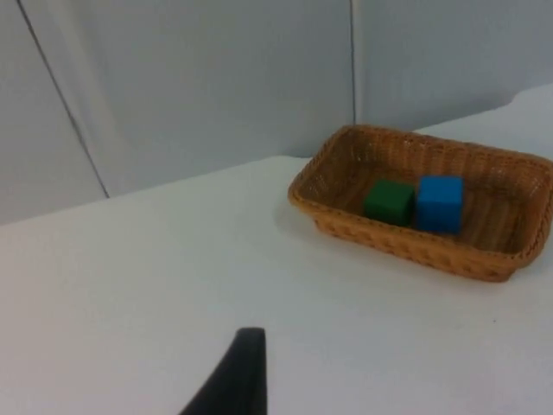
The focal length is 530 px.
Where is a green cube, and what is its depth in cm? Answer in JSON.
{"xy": [389, 201], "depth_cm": 62.8}
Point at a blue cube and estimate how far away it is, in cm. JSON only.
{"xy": [439, 204], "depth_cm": 61.8}
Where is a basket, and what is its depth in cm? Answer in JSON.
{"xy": [484, 259], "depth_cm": 54.4}
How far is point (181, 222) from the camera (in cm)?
73.2
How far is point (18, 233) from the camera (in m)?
0.751
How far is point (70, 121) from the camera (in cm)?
69.5
